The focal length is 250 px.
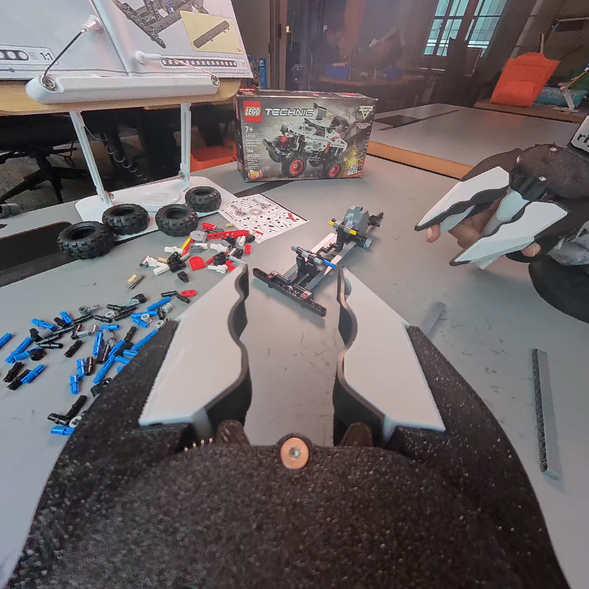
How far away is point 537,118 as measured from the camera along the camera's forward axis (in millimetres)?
1181

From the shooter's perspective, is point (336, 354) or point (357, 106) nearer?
point (336, 354)

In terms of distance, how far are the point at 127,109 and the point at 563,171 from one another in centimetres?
186.5

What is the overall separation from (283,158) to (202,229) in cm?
23.9

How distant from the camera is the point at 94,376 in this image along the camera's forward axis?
201mm

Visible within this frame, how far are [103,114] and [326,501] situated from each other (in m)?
1.883

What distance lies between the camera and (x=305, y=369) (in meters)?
0.218

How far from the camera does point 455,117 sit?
42.74 inches

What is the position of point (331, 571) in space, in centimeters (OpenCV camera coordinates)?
(0.6, 4.2, 3.8)

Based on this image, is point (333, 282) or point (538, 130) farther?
point (538, 130)

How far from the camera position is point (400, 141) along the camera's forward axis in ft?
2.291

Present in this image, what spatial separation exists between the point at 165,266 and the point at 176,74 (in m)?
0.249

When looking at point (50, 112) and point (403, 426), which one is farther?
point (50, 112)

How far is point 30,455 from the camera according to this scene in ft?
0.532

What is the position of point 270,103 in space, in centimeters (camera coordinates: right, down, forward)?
(-4.1, -33.1, 42.9)

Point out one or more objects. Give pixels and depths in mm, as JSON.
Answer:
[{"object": "grey table", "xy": [286, 350], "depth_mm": 230}, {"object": "booklet stand", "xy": [127, 82], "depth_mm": 270}, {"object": "set box", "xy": [302, 137], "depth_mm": 476}, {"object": "sticker sheet", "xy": [263, 217], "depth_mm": 410}, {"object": "partly built black chassis", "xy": [313, 266], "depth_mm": 276}]

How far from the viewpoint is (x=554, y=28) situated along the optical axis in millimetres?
3029

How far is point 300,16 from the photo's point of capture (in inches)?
115.50
